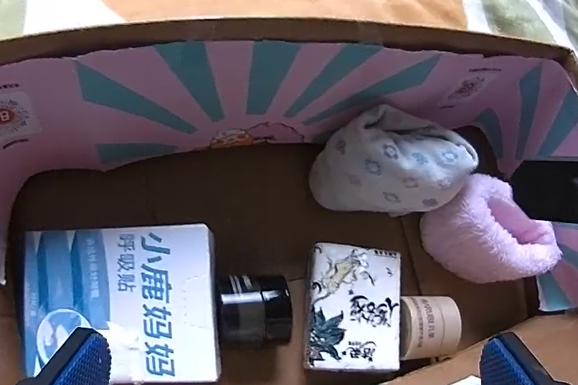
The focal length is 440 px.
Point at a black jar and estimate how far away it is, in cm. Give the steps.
Location: (253, 308)
Edges: (254, 276), (257, 346)
Span in pixels = sqrt((257 - 254)**2 + (346 - 276)**2) = 70 px
Physical span ~ 3.2 cm
Depth = focal length * physical span / span in pixels = 440 * 3.2 / 70 = 20.1 cm
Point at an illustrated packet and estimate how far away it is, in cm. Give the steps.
Location: (354, 308)
Edges: (351, 372), (356, 246)
Span in pixels = sqrt((356 - 351)**2 + (372 - 246)**2) = 126 px
Physical span ~ 6.3 cm
Depth = focal length * physical span / span in pixels = 440 * 6.3 / 126 = 22.0 cm
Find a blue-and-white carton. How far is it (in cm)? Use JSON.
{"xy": [125, 300], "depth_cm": 17.0}
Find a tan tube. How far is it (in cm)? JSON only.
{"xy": [429, 318], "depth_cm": 21.5}
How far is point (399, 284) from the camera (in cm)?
22.5
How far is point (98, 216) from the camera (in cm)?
20.5
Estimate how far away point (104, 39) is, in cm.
13.4
